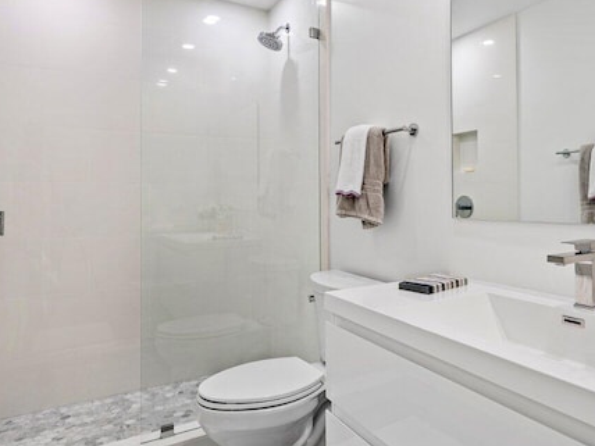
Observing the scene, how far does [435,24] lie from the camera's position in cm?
144

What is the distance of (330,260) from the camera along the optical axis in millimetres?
2179

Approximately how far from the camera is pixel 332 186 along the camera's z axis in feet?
7.12

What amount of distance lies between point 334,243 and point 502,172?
1044mm

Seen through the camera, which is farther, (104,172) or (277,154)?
(104,172)

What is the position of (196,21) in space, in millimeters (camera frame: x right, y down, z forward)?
(-434, -888, 1933)

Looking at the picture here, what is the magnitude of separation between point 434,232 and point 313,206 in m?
0.86

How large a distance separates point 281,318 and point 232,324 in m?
0.24

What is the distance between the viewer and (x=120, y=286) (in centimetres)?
257

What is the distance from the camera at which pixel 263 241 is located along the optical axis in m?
2.12

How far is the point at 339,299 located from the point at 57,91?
6.86ft

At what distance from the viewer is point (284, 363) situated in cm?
181

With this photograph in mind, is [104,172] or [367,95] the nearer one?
[367,95]

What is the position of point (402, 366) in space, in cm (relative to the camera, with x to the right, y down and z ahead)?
(23, 30, 90)

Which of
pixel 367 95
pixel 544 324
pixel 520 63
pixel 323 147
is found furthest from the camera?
pixel 323 147

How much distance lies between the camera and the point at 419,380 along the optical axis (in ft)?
2.78

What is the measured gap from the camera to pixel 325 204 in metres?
2.22

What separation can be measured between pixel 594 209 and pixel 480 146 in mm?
402

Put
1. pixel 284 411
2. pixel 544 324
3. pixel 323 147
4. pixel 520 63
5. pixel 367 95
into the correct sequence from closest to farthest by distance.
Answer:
1. pixel 544 324
2. pixel 520 63
3. pixel 284 411
4. pixel 367 95
5. pixel 323 147

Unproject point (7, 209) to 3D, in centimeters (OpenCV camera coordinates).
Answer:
(-143, -7, 235)

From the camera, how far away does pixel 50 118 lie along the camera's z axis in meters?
2.42

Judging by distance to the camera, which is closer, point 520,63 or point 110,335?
point 520,63

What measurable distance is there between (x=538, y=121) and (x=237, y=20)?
1.47 meters
